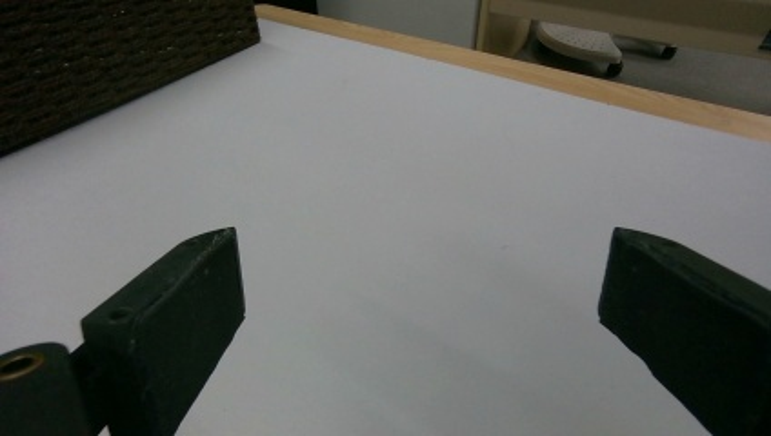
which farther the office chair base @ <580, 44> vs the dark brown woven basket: the office chair base
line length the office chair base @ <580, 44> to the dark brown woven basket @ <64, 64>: 71.7 inches
